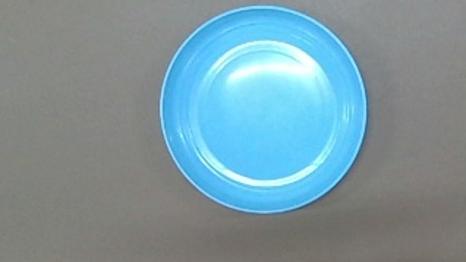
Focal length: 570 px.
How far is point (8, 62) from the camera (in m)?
0.566
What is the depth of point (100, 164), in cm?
57.7
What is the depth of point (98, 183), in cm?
58.0
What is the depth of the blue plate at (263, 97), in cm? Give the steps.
Actual size ≈ 19.8 cm
Edges: (263, 6), (263, 212)
Size in the image = 212 − 6 = 206 px
Distance from the camera = focal length × actual size / size in the image = 570 × 19.8 / 206 = 54.8 cm
